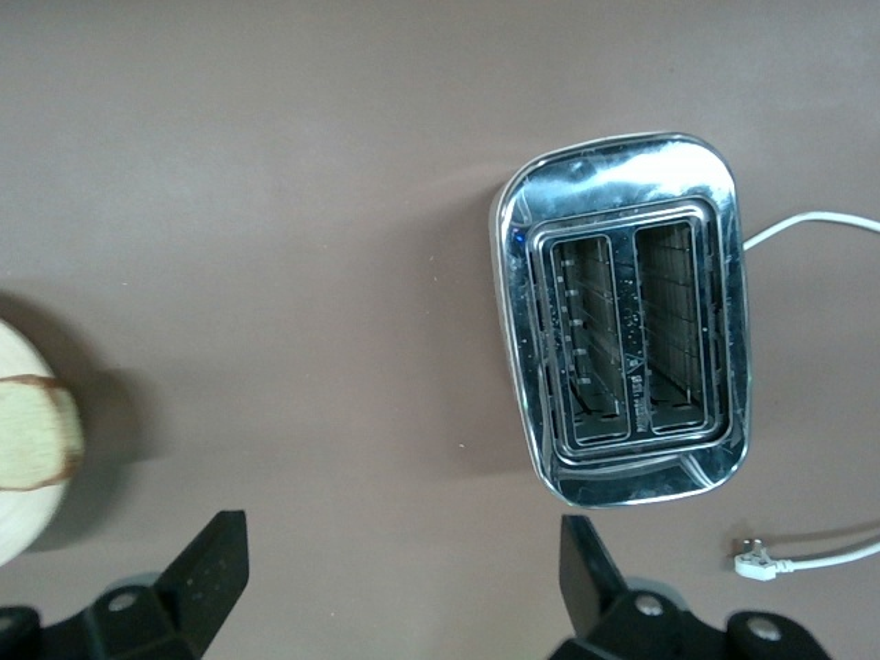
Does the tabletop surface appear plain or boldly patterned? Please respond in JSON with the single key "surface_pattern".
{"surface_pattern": "plain"}
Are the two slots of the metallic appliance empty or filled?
Empty
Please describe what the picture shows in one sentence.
A shiny metallic two-slot toaster stands on a greyish-brown surface with a white plug and cable nearby, a slice of bread on a pale plate at the left edge, and two black gripper fingers at the bottom.
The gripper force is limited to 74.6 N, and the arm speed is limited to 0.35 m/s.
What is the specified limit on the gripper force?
74.6 N
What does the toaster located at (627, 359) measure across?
about 15.5 cm
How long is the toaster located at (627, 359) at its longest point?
about 24.3 cm
